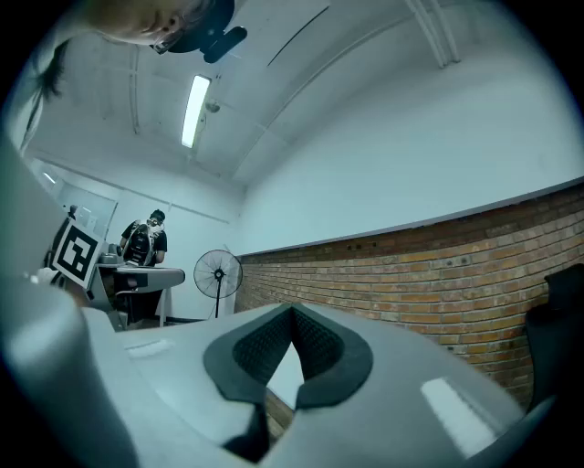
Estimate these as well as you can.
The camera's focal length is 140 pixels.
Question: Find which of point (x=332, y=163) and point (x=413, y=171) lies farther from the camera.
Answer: Point (x=332, y=163).

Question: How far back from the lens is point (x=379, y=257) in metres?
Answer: Around 0.85 m.

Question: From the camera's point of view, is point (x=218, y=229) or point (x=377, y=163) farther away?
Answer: Point (x=218, y=229).

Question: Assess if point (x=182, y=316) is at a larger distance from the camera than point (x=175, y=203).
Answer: No.

